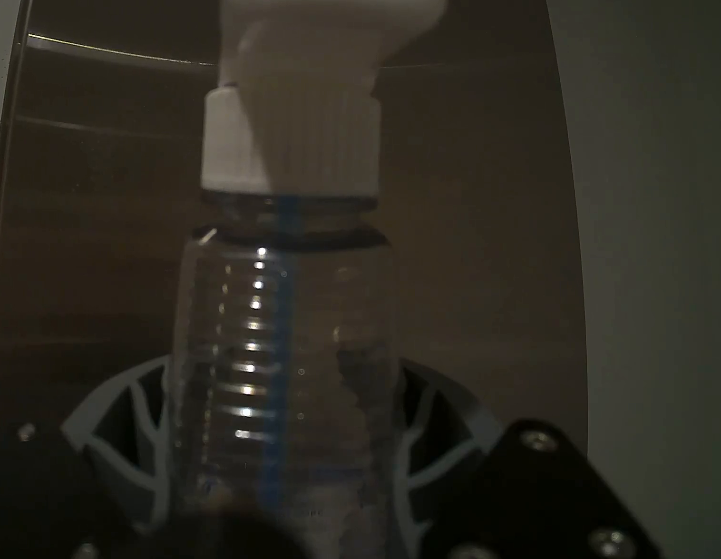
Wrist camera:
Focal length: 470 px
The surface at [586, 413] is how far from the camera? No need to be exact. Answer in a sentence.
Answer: It's roughly 28 centimeters from the lens.
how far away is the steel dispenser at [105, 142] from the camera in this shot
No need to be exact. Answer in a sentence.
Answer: It's roughly 17 centimeters from the lens.
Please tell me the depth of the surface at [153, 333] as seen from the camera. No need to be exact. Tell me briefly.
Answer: Roughly 18 centimeters from the viewpoint.
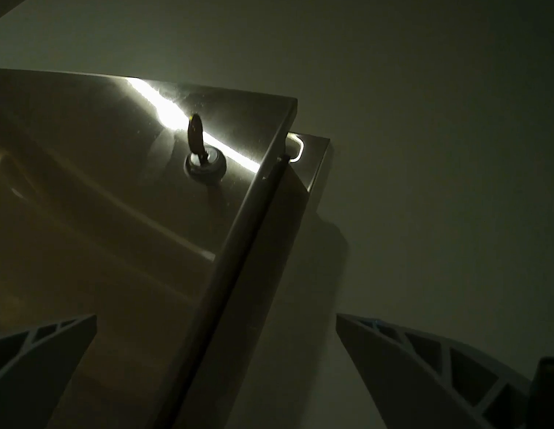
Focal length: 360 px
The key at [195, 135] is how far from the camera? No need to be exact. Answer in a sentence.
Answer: It's roughly 18 centimeters from the lens.
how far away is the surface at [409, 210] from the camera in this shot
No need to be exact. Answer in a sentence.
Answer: It's roughly 25 centimeters from the lens.
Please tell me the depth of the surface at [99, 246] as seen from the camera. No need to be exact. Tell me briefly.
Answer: Roughly 16 centimeters from the viewpoint.
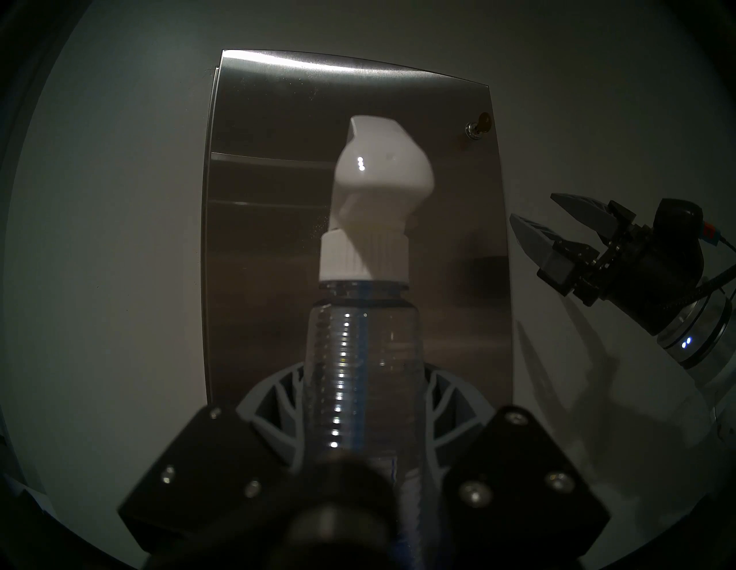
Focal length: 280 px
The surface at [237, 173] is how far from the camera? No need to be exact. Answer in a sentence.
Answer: It's roughly 23 centimeters from the lens.
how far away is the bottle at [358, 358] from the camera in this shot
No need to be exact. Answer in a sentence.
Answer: It's roughly 9 centimeters from the lens.
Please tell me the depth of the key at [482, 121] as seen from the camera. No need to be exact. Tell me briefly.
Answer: Roughly 28 centimeters from the viewpoint.
